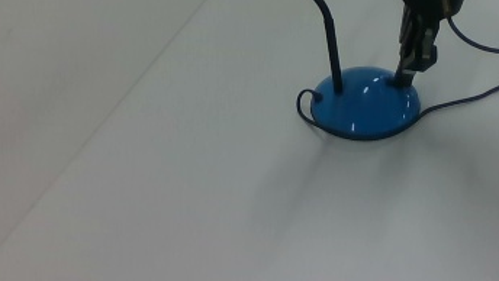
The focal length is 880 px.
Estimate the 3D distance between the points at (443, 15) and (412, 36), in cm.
5.6
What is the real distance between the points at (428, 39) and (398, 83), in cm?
10.4
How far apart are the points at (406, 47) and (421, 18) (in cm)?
5.3
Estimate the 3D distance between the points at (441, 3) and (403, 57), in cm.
10.4
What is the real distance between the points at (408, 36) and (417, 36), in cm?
2.1
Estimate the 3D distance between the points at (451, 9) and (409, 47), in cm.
8.0
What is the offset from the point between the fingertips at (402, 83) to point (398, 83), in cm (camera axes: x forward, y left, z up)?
-1.1, 0.7, 0.0
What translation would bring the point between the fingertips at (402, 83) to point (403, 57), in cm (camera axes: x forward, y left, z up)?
-4.3, 0.3, 3.3
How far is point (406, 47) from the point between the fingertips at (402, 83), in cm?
7.2
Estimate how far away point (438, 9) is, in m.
1.005
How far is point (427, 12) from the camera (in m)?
1.009
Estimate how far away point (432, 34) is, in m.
1.026
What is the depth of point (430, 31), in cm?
102.5
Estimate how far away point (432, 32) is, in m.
1.026
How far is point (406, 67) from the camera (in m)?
1.057
